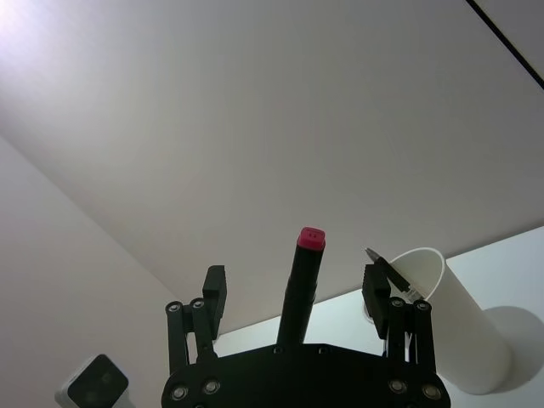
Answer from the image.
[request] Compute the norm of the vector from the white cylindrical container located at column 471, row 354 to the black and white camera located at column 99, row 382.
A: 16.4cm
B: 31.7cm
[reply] B: 31.7cm
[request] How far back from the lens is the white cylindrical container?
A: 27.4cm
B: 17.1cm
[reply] A: 27.4cm
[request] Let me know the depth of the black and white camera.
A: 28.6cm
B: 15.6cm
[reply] A: 28.6cm
